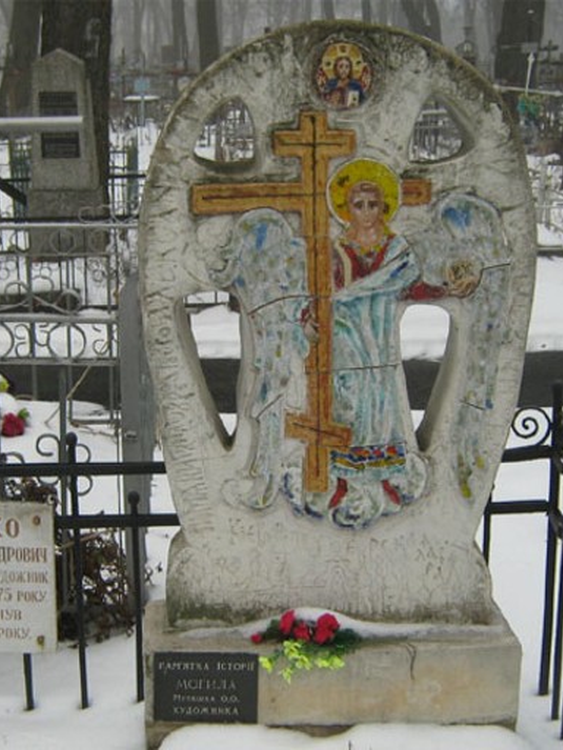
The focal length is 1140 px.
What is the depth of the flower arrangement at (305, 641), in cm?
323.6
